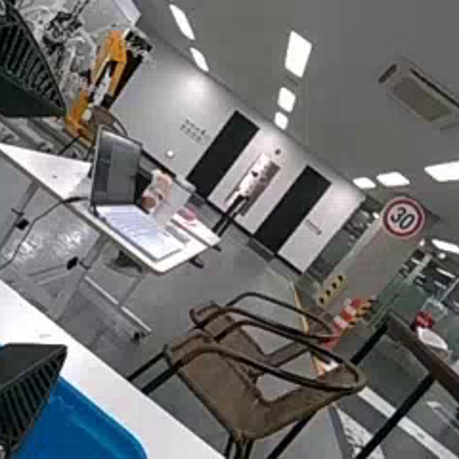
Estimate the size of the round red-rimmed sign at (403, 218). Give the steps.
Physical size ≈ 45.1 cm
Edges: (403, 197), (403, 238)
Apparent size = 238 - 197 = 41 px
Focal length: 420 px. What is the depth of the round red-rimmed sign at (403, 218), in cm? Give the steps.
Depth = focal length × physical size / apparent size = 420 × 45.1 / 41 = 462.0 cm
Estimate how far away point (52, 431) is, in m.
0.271
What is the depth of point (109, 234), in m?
1.098
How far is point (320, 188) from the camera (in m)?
8.782
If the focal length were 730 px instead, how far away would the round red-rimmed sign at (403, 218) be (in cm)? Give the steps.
Depth = focal length × physical size / apparent size = 730 × 45.1 / 41 = 803.0 cm
